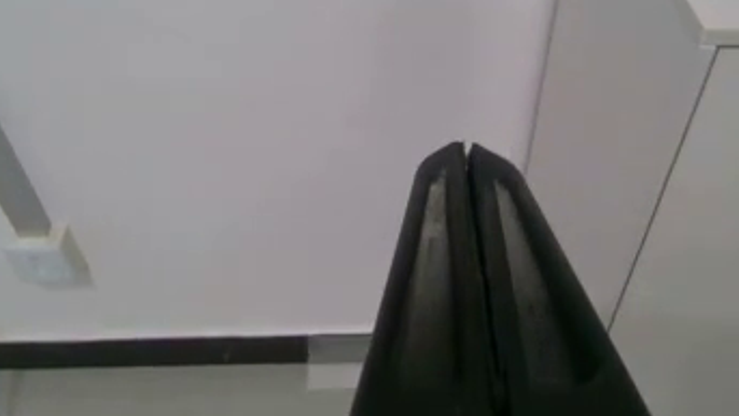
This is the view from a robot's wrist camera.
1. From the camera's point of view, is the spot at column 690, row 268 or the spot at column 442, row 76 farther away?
spot at column 442, row 76
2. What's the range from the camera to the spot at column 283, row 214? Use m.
0.853
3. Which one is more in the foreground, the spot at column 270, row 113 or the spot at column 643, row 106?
spot at column 643, row 106
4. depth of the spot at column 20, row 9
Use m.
0.651
